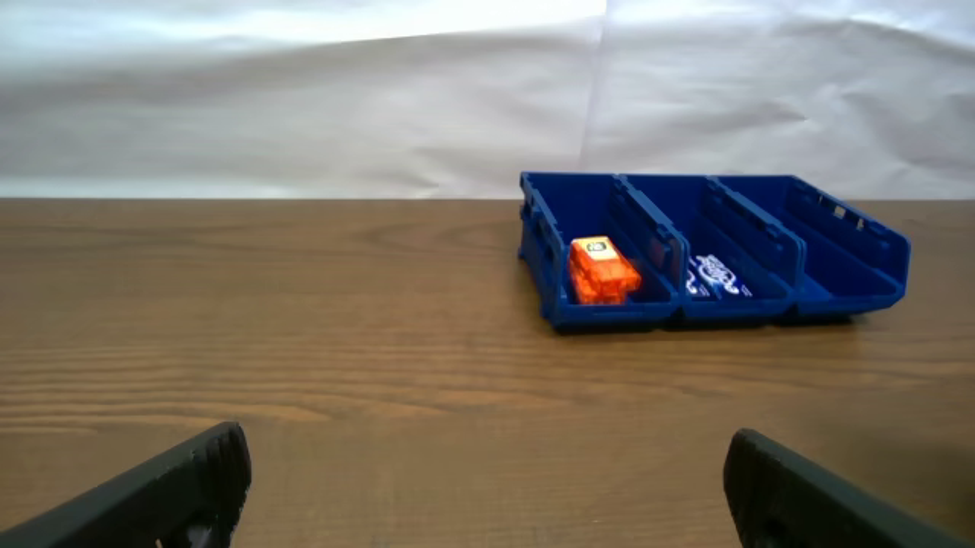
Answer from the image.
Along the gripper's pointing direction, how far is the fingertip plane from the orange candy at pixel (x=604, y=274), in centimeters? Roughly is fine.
29 cm
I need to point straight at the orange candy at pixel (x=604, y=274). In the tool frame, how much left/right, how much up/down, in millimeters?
Right by 83 mm / down by 103 mm
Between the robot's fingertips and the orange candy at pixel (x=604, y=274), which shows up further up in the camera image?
The orange candy at pixel (x=604, y=274)
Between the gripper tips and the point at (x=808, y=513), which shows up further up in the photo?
The gripper tips
